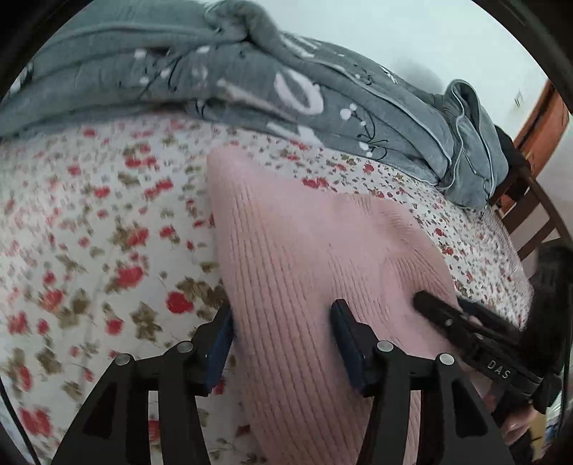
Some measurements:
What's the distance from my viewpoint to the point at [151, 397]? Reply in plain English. The distance from the camera to the point at [151, 397] is 9.2 centimetres.
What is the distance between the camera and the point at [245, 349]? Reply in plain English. The range from the camera to the point at [245, 349] is 9.7 centimetres.
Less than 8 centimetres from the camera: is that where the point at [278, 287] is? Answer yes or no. no
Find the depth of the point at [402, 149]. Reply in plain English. The distance between the lens and the point at [402, 149] is 39.1 centimetres.
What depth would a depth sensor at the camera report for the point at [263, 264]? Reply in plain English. The distance between the lens and the point at [263, 264] is 11.9 centimetres.
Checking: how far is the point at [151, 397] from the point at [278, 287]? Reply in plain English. Straight-line distance, the point at [151, 397] to the point at [278, 287]: 10.5 centimetres.
